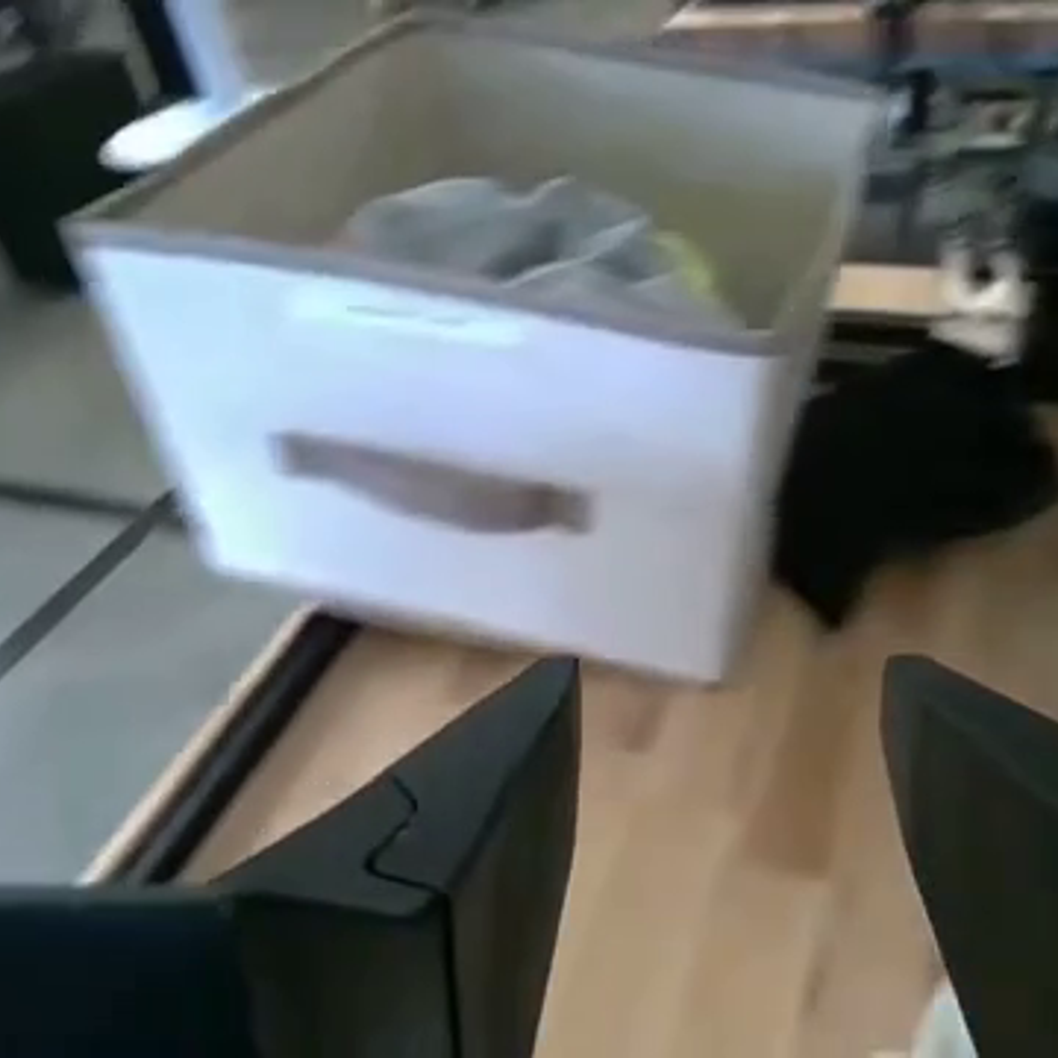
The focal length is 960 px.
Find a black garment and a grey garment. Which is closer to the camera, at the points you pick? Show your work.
Black garment: at (924, 459), depth: about 53.8 cm
Grey garment: at (556, 239), depth: about 46.7 cm
Depths: 46.7 < 53.8
Closer: grey garment
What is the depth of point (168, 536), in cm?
211.2
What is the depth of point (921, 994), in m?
0.359
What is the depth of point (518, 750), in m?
0.078
